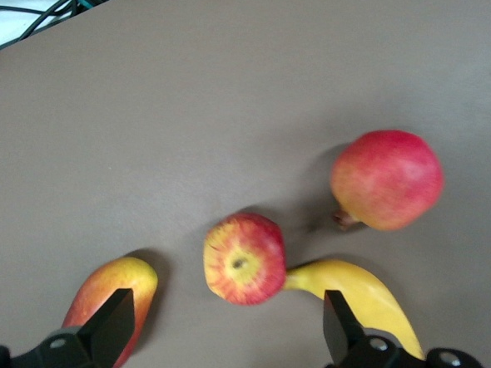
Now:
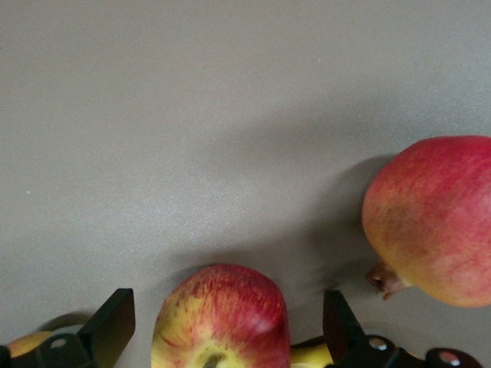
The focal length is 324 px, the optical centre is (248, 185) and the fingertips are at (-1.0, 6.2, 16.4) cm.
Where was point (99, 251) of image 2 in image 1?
[158, 207]
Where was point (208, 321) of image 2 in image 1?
[237, 236]
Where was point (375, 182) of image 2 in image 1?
[337, 158]
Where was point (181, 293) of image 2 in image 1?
[219, 224]
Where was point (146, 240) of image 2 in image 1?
[190, 199]
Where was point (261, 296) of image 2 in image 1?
[268, 225]
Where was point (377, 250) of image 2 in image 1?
[336, 198]
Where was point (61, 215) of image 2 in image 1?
[132, 183]
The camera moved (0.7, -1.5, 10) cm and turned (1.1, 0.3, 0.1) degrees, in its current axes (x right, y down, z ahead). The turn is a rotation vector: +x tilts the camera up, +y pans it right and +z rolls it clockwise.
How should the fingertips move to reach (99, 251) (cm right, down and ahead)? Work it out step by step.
In image 1: (158, 207)
Lens distortion: small
Without the rotation = (158, 207) rotated by (-1.1, -0.3, -0.1) degrees = (156, 213)
Disparity in x = 156 − 99 = 57 px
Pixels from centre = 156 − 248 = -92 px
Depth = (focal length × move right − pixels from centre × move ahead) ÷ disparity = (324 × 0.7 − (-92) × 10) ÷ 57 = (226.8 − (-920)) ÷ 57 = 1146.8 ÷ 57 = 20.1 cm
Right of the camera = (x − centre x) × depth ÷ focal length = (99 − 248) × 20.1 ÷ 324 = -9.2 cm
Down from the camera = (y − centre y) × depth ÷ focal length = (251 − 185) × 20.1 ÷ 324 = 4.1 cm
Offset = (right, down, depth) − fingertips = (-9.2, 4.1, 20.1) − (-1.0, 6.2, 16.4) = (-8.2, -2.1, 3.7) cm
Between the fingers? no
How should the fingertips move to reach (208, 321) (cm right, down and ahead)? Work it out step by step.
In image 1: (237, 236)
Lens distortion: small
Without the rotation = (237, 236) rotated by (-1.1, -0.3, -0.1) degrees = (235, 242)
Disparity in y = 242 − 321 = -79 px
Pixels from centre = 242 − 185 = 57 px
Depth = (focal length × move down − pixels from centre × move ahead) ÷ disparity = (324 × (-1.5) − 57 × 10) ÷ (-79) = (-486 − 570) ÷ (-79) = -1056 ÷ (-79) = 13.4 cm
Right of the camera = (x − centre x) × depth ÷ focal length = (208 − 248) × 13.4 ÷ 324 = -1.7 cm
Down from the camera = (y − centre y) × depth ÷ focal length = (321 − 185) × 13.4 ÷ 324 = 5.6 cm
Offset = (right, down, depth) − fingertips = (-1.7, 5.6, 13.4) − (-1.0, 6.2, 16.4) = (-0.7, -0.6, -3.0) cm
Between the fingers? maybe
